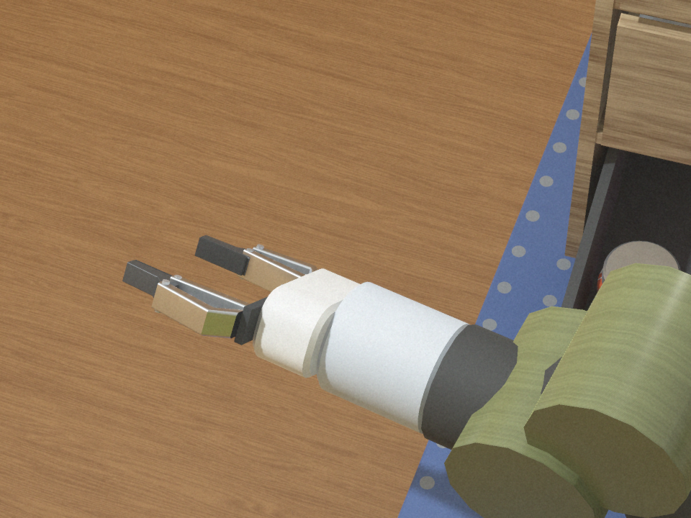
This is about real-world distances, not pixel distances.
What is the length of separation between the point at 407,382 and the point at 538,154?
1.636m

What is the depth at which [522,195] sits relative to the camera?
2805mm

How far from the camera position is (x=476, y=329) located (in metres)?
1.250

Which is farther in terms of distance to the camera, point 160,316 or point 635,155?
point 160,316

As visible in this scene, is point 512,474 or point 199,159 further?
point 199,159

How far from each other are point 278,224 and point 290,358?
5.025 feet

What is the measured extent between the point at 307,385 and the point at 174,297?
139.5 centimetres

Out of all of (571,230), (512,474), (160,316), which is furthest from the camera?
(160,316)

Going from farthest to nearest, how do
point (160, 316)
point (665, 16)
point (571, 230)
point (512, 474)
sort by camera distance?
1. point (160, 316)
2. point (571, 230)
3. point (665, 16)
4. point (512, 474)

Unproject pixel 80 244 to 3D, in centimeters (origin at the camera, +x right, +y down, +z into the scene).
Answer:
(-34.3, -1.8, 276.6)

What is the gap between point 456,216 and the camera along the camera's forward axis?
2.786 meters

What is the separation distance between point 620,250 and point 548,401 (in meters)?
0.407

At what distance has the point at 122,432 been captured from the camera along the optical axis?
2601 mm

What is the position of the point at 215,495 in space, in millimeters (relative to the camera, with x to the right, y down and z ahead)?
(-155, 282, 2549)

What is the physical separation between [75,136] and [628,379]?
5.994 feet

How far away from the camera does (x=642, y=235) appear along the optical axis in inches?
65.76

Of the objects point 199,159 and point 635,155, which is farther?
point 199,159

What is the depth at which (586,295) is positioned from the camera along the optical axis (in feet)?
5.311

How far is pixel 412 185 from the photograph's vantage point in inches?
110.86

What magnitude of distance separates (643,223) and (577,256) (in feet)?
0.532

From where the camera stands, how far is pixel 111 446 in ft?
8.497

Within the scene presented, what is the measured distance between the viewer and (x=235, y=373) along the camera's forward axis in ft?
8.690

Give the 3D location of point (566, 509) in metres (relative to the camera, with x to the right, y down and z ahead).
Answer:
(0.124, 0.141, 1.201)
